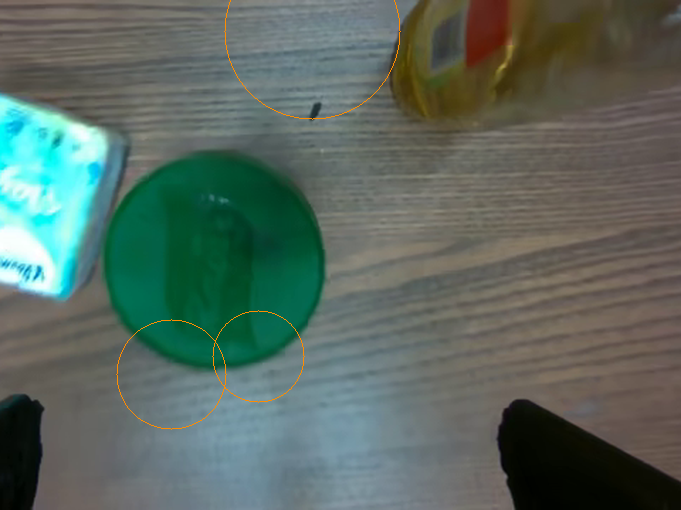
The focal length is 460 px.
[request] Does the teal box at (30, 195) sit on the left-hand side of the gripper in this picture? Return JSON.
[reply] {"value": true}
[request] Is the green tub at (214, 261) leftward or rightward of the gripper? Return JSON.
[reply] {"value": "left"}
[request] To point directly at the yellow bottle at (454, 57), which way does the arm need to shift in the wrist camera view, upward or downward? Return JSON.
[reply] {"value": "up"}
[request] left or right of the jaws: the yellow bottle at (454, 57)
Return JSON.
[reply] {"value": "right"}
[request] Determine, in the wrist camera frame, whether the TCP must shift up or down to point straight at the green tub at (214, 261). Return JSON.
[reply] {"value": "up"}
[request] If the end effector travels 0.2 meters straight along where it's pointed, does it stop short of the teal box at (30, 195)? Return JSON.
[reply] {"value": false}
